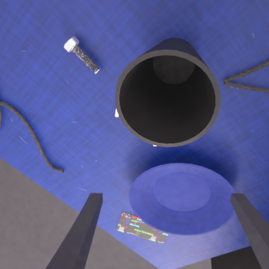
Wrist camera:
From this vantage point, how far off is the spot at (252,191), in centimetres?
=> 28.5 centimetres
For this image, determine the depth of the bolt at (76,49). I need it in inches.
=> 8.6 inches
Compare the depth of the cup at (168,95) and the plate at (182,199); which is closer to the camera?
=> the cup
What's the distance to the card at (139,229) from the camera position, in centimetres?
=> 37.7 centimetres
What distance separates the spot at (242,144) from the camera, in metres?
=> 0.250 metres
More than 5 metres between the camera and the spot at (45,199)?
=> no
